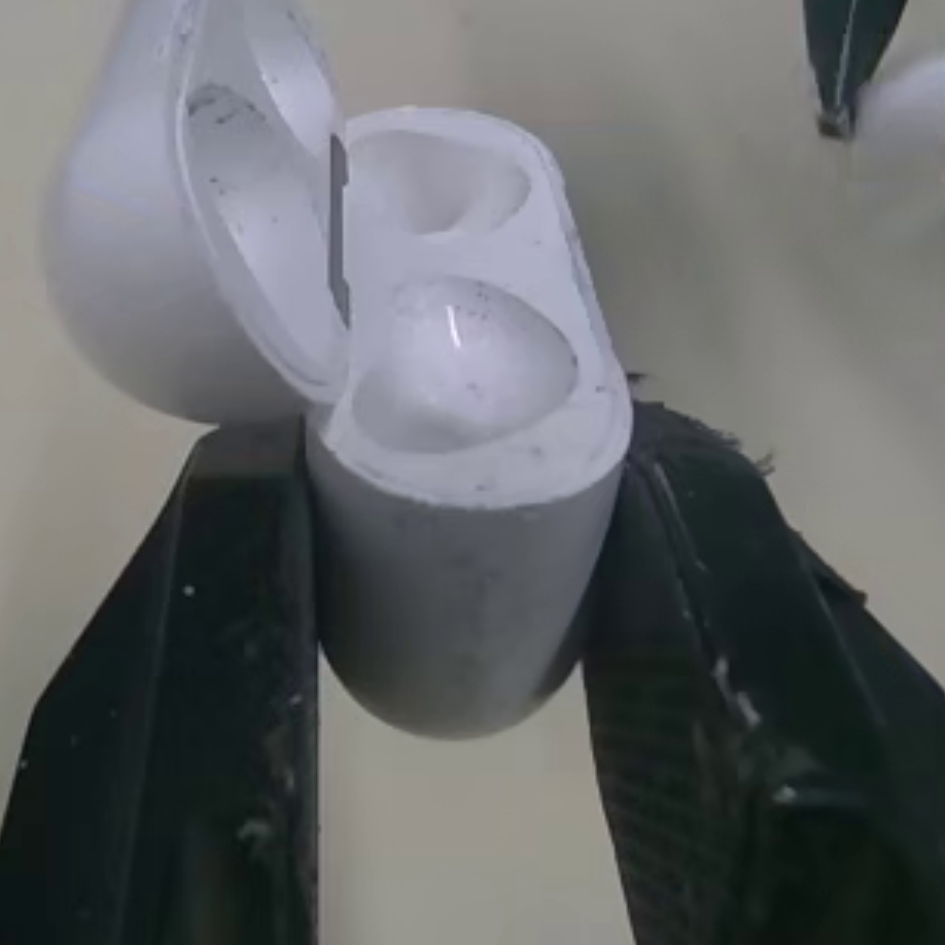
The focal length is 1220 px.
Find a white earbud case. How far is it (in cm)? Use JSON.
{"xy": [449, 424], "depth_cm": 7.7}
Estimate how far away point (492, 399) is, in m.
0.08
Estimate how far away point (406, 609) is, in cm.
7.6
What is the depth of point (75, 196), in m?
0.07
